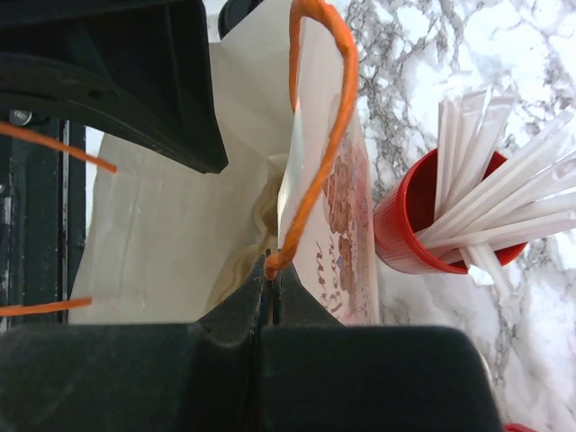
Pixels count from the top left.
the point at (433,103) observed depth: 45.5 cm.
larger camera distance the point at (514,46) or the point at (207,171): The point at (514,46).
farther target (the point at (523,126), the point at (158,51)): The point at (523,126).
depth reading for the point at (188,99): 15.9 cm.
the point at (510,334) z distance from camera: 40.4 cm.
spatial distance the point at (510,334) to the point at (514,46): 37.0 cm.
